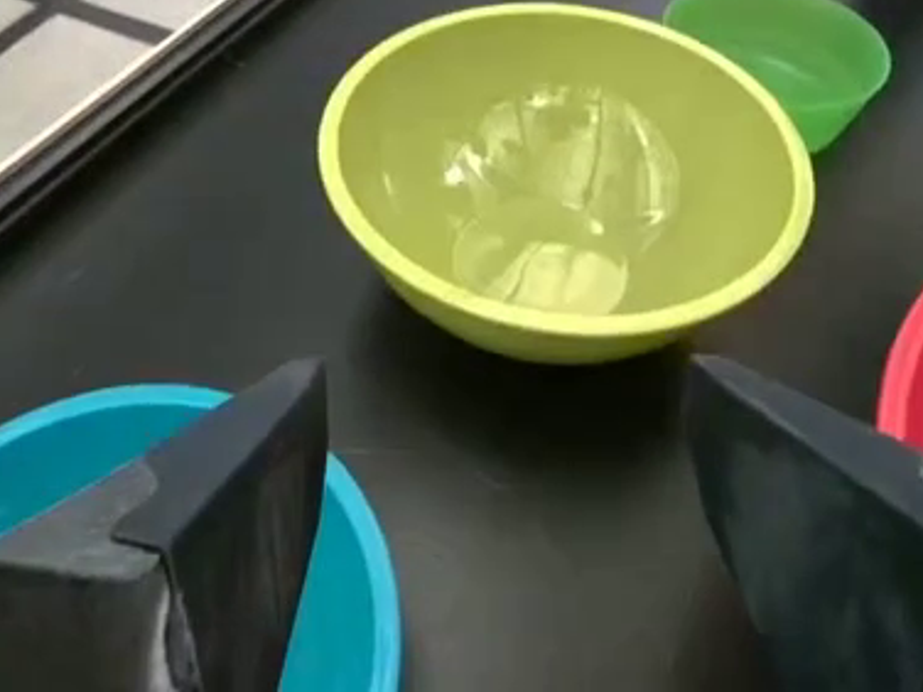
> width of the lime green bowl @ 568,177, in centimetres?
19.0cm.
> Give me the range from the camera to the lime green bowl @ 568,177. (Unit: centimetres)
39.5cm.
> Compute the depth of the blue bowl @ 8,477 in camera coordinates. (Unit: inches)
9.8in.
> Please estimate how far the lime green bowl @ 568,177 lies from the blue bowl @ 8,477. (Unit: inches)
10.7in.
